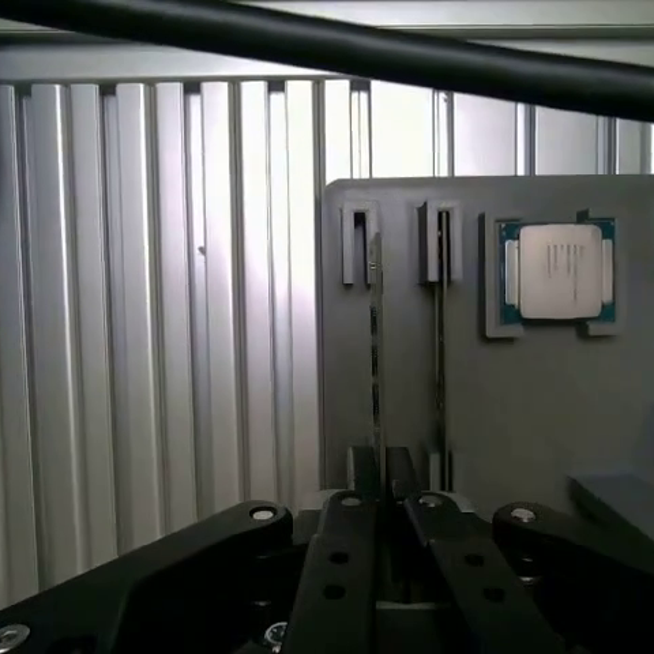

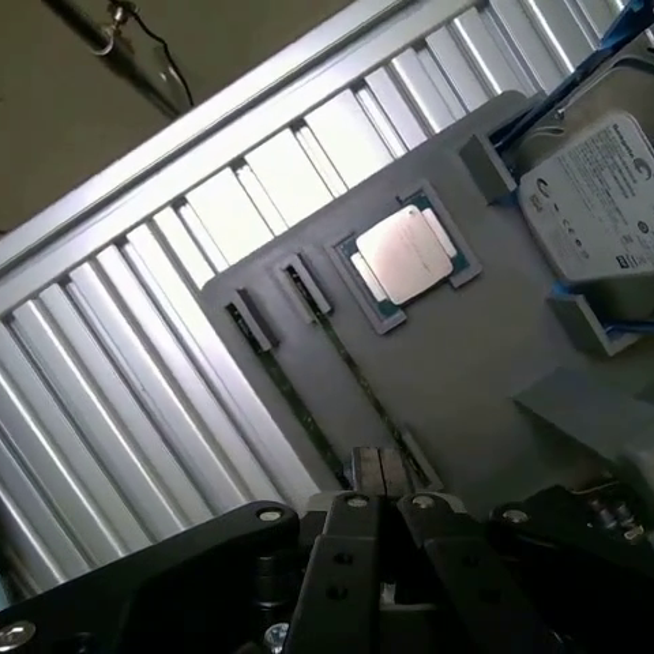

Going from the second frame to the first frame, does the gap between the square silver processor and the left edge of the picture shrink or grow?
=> grow
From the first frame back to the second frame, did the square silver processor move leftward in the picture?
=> yes
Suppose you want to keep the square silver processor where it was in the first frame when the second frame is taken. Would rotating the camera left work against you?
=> no
